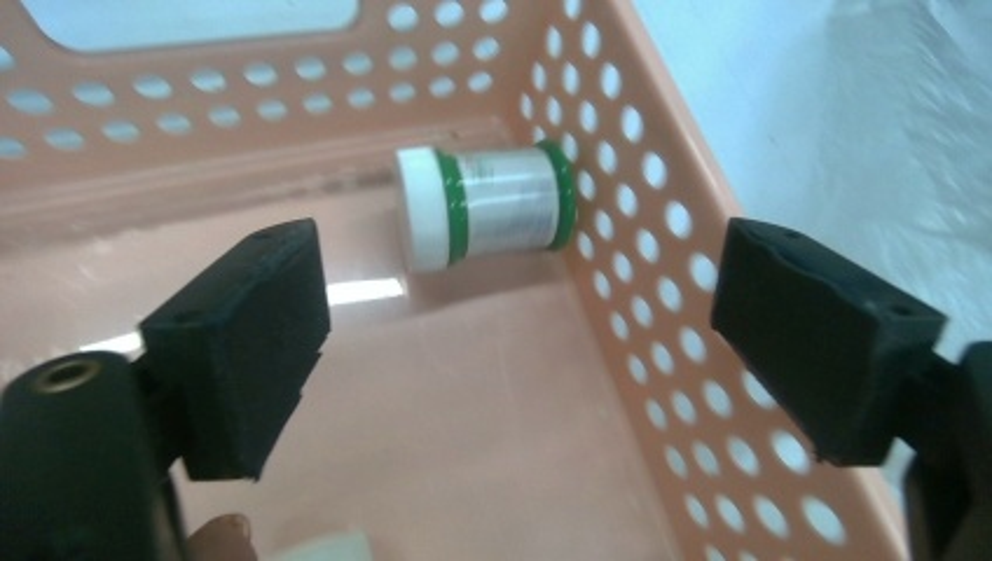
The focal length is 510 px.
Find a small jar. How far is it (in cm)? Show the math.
Pixel: (487, 204)
Endpoints: (403, 211), (573, 195)
Span in the image = sqrt((573 - 403)**2 + (211 - 195)**2) = 171 px
True span ~ 5.6 cm
Depth = focal length * true span / span in the image = 510 * 5.6 / 171 = 16.7 cm
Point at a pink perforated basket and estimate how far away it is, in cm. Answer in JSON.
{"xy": [653, 291], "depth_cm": 14.7}
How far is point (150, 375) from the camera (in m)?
0.066
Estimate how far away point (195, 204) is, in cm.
17.5
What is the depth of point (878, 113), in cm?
25.7
